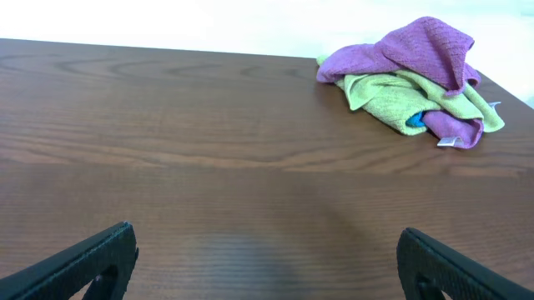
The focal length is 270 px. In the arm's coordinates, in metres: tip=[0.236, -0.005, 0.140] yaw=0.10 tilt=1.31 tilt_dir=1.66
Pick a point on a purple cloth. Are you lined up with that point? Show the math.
Purple cloth: pixel (421, 50)
Where the gripper would land if it went straight down: below the picture
Error right in the picture ≈ 0.226 m
Error up in the picture ≈ 0.335 m
Picture right, in the arm's axes = (cos(yaw), sin(yaw)) = (cos(0.10), sin(0.10)) = (0.995, 0.100)
Picture up, in the arm's axes = (-sin(yaw), cos(yaw)) = (-0.100, 0.995)
Move = error right × picture right + error up × picture up = 0.226 × (0.995, 0.100) + 0.335 × (-0.100, 0.995) = (0.191, 0.356) m
Target = tip + move = (0.236, -0.005) + (0.191, 0.356) = (0.427, 0.351) m
Distance to move = √(0.191² + 0.356²) = 0.404 m
Lined up (within 0.02 m)? 0.404 ≥ 0.02, so no
